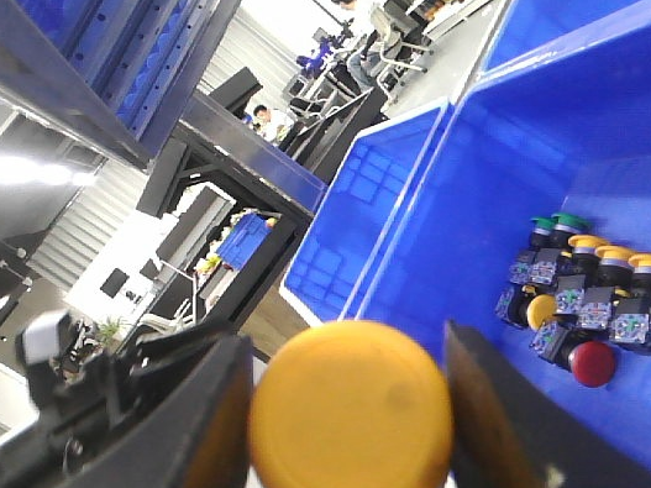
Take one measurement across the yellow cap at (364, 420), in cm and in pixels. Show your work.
True size ≈ 3.6 cm
Opposite edges: (248, 420), (452, 420)
Size in pixels = 452 - 248 = 204 px
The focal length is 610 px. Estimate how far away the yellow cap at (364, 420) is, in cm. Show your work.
Depth = focal length × true size / size in pixels = 610 × 3.6 / 204 = 10.8 cm
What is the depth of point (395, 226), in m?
0.695
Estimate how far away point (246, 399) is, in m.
0.109
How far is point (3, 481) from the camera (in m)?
0.070
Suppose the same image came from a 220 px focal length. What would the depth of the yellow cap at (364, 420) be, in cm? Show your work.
Depth = focal length × true size / size in pixels = 220 × 3.6 / 204 = 3.9 cm
